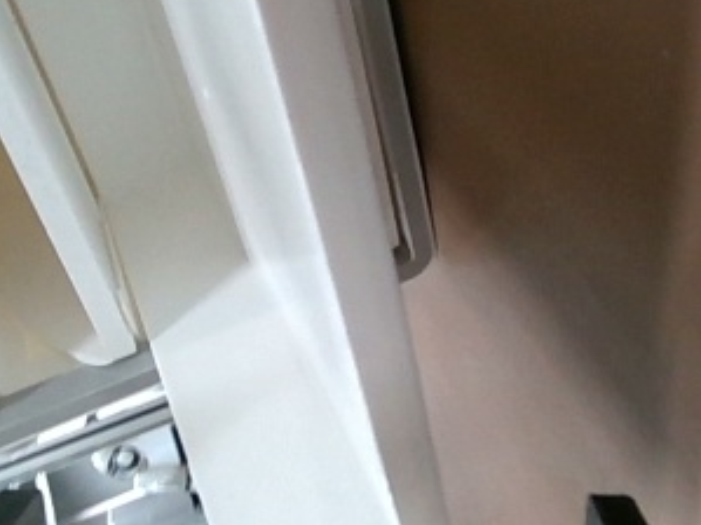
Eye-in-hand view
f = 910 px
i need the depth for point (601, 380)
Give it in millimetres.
About 298 mm from the camera.
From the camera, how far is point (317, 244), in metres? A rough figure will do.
It's roughly 0.15 m from the lens.
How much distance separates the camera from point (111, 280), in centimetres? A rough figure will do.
Looks like 40 cm.
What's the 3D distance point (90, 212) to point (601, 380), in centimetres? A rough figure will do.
Just about 22 cm.
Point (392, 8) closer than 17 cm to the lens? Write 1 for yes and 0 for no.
0
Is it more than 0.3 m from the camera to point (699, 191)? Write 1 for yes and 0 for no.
0
